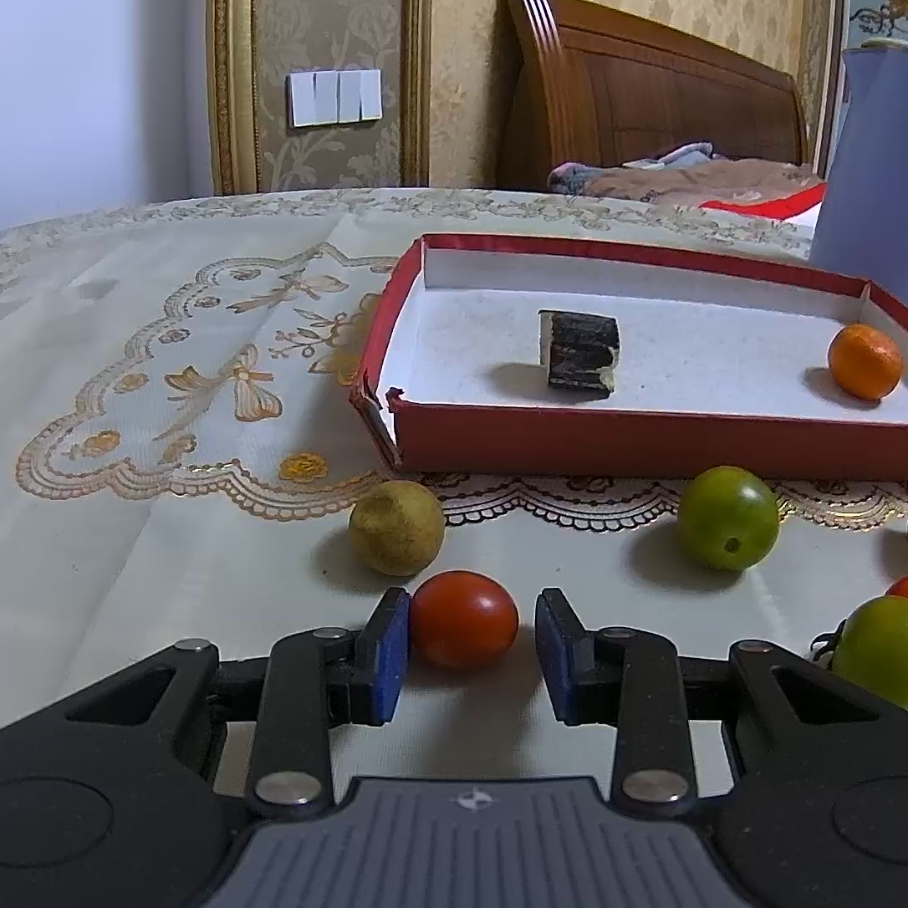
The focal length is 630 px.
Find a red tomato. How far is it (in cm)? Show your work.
Location: (462, 615)
Edge pixels: (453, 668), (472, 572)
Size in the image = √((472 − 453)² + (668 − 572)²) = 98 px
True size ≈ 2.5 cm
Depth = focal length × true size / size in the image = 630 × 2.5 / 98 = 16.1 cm
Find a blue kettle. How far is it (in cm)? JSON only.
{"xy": [899, 211], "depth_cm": 38.5}
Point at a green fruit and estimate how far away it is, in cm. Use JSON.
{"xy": [727, 506], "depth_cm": 18.3}
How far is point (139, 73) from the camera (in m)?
0.72
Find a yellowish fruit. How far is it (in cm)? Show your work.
Location: (397, 522)
Edge pixels: (349, 528), (443, 528)
Size in the image = 443 − 349 = 94 px
True size ≈ 2.8 cm
Depth = focal length × true size / size in the image = 630 × 2.8 / 94 = 18.8 cm
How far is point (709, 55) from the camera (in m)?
1.56
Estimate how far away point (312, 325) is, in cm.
33.3
